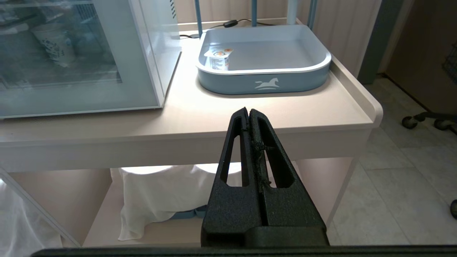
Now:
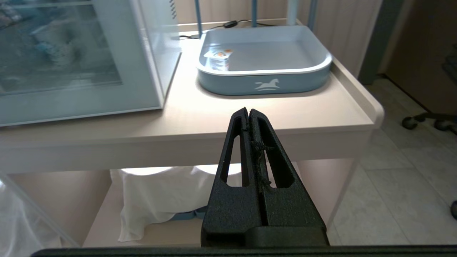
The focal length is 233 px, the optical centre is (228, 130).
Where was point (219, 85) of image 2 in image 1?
[219, 84]
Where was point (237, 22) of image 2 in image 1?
[237, 21]
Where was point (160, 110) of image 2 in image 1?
[160, 109]
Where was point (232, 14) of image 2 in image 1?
[232, 14]
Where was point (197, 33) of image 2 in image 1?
[197, 32]
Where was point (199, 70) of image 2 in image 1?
[199, 69]
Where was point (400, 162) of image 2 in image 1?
[400, 162]
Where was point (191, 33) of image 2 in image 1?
[191, 32]
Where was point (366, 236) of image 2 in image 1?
[366, 235]
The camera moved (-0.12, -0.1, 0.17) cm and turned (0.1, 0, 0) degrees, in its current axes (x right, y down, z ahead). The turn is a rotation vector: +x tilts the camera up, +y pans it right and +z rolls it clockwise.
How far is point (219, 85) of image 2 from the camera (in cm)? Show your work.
In image 1: (219, 84)
Lens distortion: small
With the camera's turn undone = (219, 84) rotated by (-0.1, 0, 0) degrees = (219, 84)
Parallax in y = 84 - 85 = -1 px, too small to triangulate
Depth ≈ 55.1 cm
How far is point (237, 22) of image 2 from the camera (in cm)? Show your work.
In image 1: (237, 21)
Lens distortion: small
With the camera's turn undone = (237, 21) rotated by (-0.1, 0, 0) degrees = (237, 21)
Parallax in y = 21 - 22 = -1 px, too small to triangulate
Depth ≈ 96.9 cm
